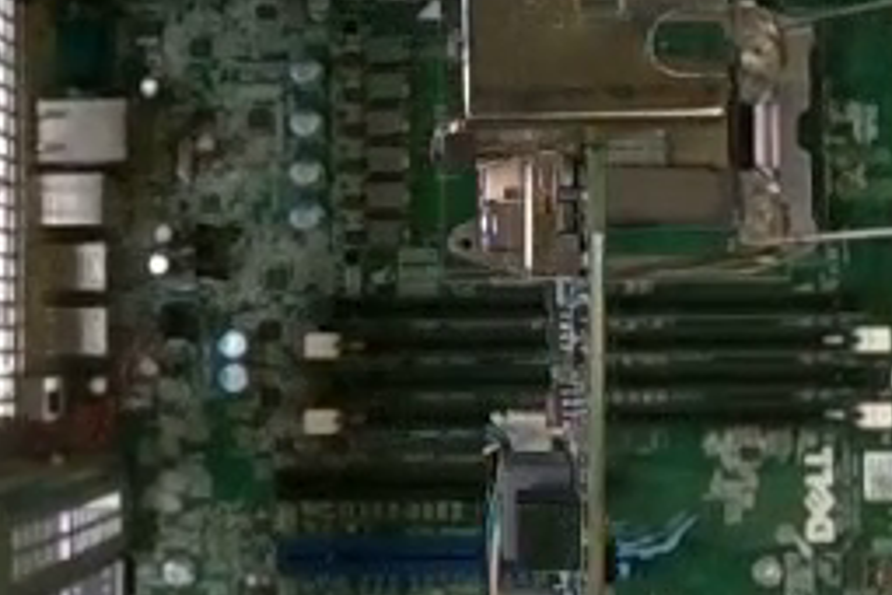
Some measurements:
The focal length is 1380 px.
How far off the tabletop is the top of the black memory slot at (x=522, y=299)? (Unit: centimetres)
1.5 cm

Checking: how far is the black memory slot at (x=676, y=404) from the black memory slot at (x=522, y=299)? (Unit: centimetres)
5.2 cm

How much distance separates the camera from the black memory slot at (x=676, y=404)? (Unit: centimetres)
38.3 cm

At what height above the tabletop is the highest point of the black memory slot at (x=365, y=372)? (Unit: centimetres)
1.7 cm

